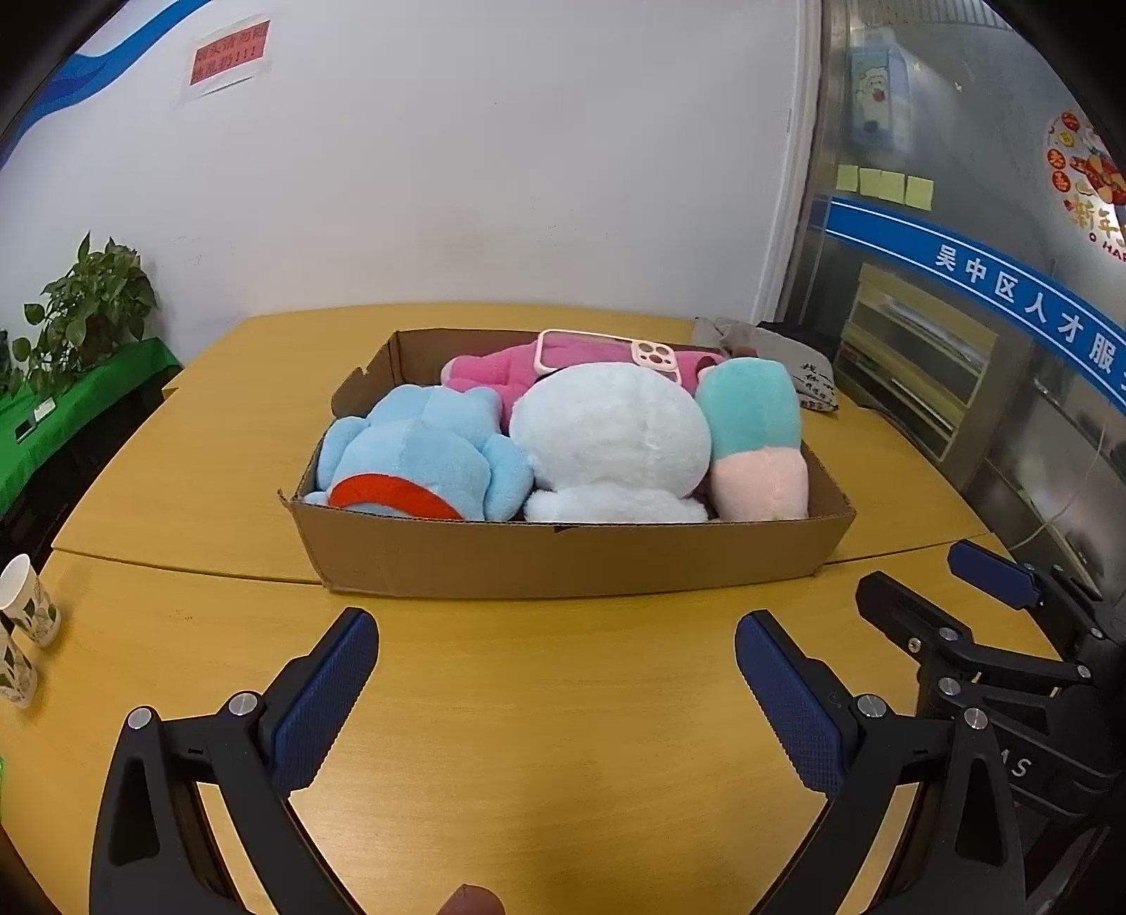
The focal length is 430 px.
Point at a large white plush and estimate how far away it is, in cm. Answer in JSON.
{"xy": [616, 443], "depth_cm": 29.3}
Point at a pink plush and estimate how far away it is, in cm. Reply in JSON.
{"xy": [510, 369], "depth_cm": 45.4}
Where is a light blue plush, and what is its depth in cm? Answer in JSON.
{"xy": [748, 398], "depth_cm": 32.9}
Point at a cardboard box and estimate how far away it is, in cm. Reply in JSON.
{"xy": [361, 554], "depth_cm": 26.4}
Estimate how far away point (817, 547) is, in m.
0.327
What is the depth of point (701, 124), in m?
0.689
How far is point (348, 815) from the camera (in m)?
0.171
